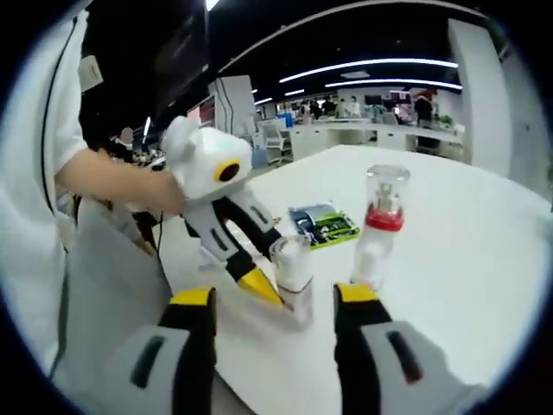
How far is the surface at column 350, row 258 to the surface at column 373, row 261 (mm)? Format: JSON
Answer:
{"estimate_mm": 157}
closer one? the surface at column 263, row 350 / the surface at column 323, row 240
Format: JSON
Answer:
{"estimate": "surface at column 263, row 350"}
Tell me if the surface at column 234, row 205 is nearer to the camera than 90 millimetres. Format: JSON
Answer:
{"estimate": false}
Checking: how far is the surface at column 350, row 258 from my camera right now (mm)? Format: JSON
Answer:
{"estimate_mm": 267}
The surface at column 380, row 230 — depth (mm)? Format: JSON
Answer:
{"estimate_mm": 138}
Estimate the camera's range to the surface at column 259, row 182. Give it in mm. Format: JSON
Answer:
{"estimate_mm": 678}
